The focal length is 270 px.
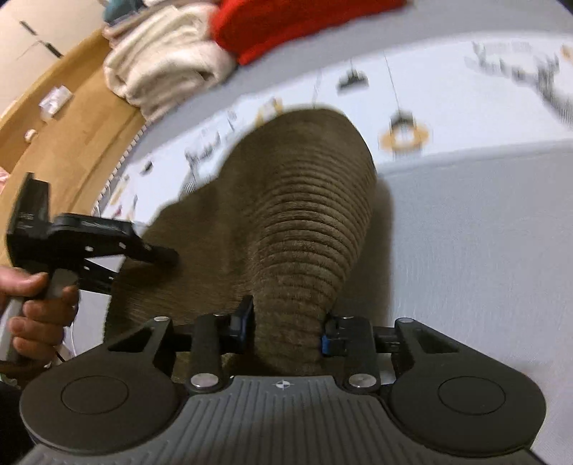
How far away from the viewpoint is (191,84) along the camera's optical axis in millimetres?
804

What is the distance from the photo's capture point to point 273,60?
64.1 centimetres

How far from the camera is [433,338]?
7.4 centimetres

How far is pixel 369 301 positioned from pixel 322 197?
4.32 inches

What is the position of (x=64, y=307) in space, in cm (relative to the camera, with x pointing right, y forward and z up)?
(-21.7, 19.4, -6.6)

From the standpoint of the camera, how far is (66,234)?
0.609 ft

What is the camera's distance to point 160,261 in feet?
0.727

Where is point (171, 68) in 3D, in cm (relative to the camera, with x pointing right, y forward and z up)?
(-39.0, 73.1, 59.2)

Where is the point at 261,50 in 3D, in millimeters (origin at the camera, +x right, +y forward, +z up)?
(-71, 690, 595)

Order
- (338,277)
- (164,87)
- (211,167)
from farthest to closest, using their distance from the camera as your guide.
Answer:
(164,87)
(211,167)
(338,277)

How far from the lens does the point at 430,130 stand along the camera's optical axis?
9.81 inches

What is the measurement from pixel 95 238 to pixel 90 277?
6.4 centimetres

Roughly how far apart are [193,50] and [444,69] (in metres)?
0.765

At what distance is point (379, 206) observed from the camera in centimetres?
24.4

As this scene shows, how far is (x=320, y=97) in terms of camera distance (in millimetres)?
400

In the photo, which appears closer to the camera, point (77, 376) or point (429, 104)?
point (77, 376)

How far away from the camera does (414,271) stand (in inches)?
7.70

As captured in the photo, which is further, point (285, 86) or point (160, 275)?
point (285, 86)

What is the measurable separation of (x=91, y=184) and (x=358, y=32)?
105.4 centimetres

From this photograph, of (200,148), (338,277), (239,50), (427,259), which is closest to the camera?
(338,277)

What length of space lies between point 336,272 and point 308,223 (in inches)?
1.09

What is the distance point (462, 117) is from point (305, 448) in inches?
12.94

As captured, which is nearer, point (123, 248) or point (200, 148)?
point (123, 248)
